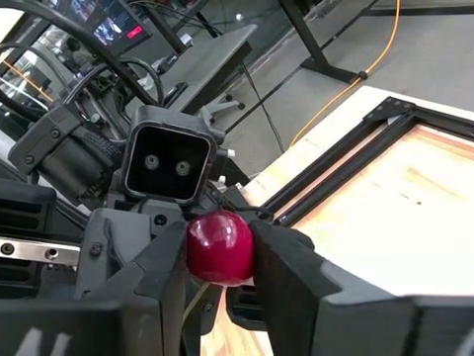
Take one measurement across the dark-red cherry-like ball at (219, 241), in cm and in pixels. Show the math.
Actual span ≈ 2.3 cm
Edges: (219, 211), (219, 284)
Apparent span = 284 - 211 = 73 px
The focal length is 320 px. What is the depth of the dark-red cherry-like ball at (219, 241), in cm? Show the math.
Depth = focal length × actual span / apparent span = 320 × 2.3 / 73 = 10.1 cm
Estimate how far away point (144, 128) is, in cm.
16.7
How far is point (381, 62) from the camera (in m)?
2.073
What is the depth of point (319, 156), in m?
0.593
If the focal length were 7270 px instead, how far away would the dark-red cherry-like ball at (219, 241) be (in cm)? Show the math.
Depth = focal length × actual span / apparent span = 7270 × 2.3 / 73 = 229.1 cm
